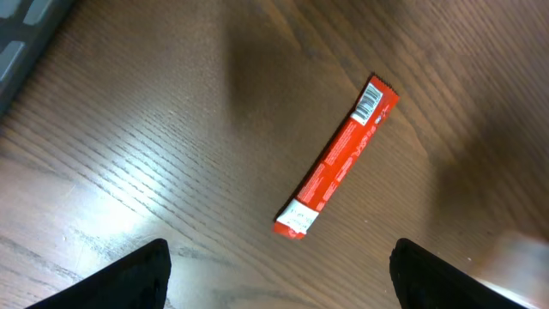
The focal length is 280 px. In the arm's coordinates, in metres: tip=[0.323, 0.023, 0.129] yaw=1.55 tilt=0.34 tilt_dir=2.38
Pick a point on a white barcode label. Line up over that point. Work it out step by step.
White barcode label: pixel (371, 99)
Spot straight below the gripper: (235, 161)
Error right in the picture ~ 0.112 m
Error up in the picture ~ 0.051 m
Picture right, in the arm's axes = (cos(yaw), sin(yaw)) = (cos(1.55), sin(1.55)) = (0.021, 1.000)
Picture up, in the arm's axes = (-sin(yaw), cos(yaw)) = (-1.000, 0.021)
Move = error right * picture right + error up * picture up = 0.112 * (0.021, 1.000) + 0.051 * (-1.000, 0.021) = (-0.049, 0.113) m
New position = tip + move = (0.323, 0.023) + (-0.049, 0.113) = (0.274, 0.136) m
Distance to move = sqrt((-0.049)**2 + 0.113**2) = 0.123 m
Lined up before moving (within 0.02 m)? 0.123 >= 0.02, so no
